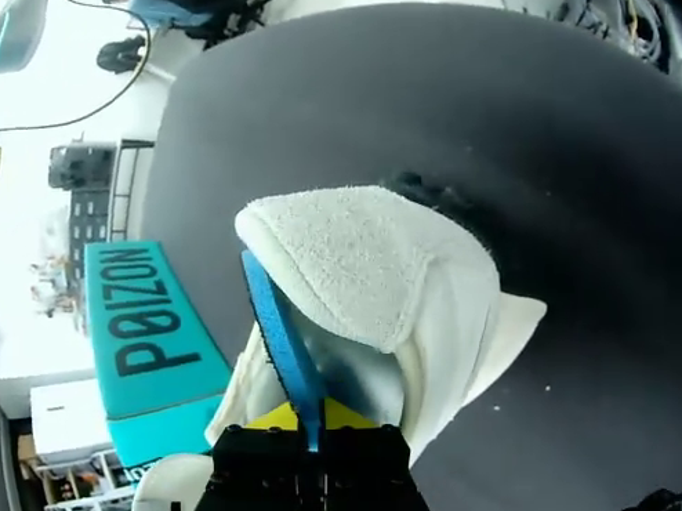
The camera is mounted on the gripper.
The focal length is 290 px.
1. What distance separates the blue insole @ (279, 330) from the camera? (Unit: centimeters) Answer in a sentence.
From where the picture was taken, the blue insole @ (279, 330) is about 9.9 cm away.
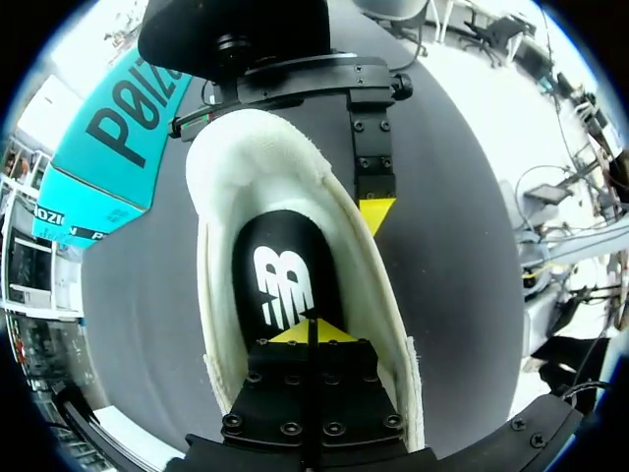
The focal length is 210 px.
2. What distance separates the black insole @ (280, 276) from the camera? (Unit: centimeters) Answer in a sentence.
From where the picture was taken, the black insole @ (280, 276) is about 11.3 cm away.
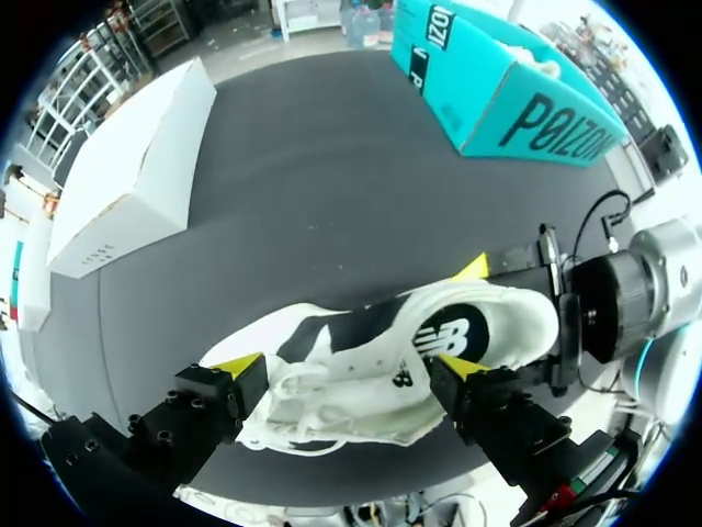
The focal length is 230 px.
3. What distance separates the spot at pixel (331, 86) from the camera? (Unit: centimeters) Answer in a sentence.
From where the picture was taken, the spot at pixel (331, 86) is about 27.3 cm away.
